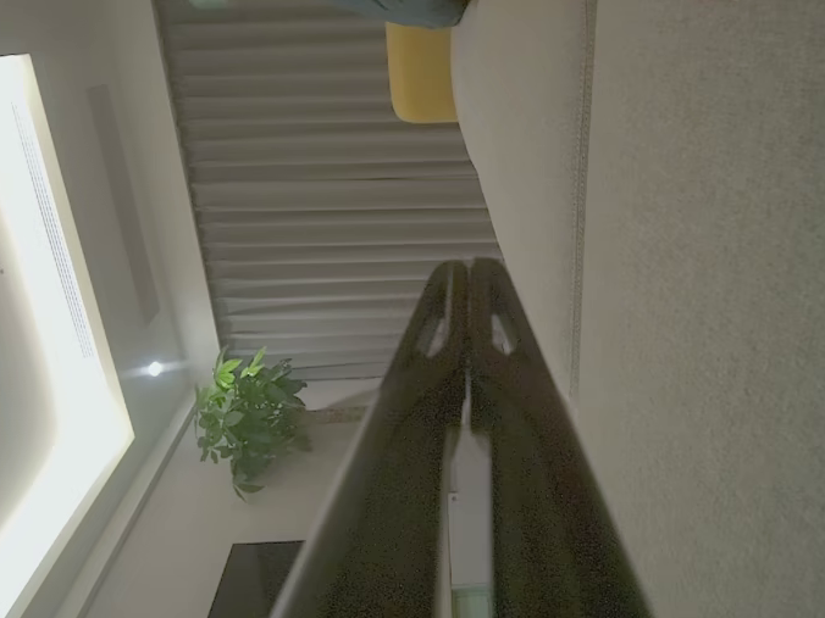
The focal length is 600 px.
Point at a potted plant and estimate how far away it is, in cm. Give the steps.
Pixel: (248, 415)
Opposite edges: (248, 358), (254, 492)
Size in the image = √((254 - 248)² + (492 - 358)²) = 134 px
Actual size ≈ 79.3 cm
Depth = focal length · actual size / size in the image = 600 · 79.3 / 134 = 355.1 cm
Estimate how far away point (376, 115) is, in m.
3.86
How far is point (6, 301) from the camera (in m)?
2.58
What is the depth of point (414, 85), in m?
2.86
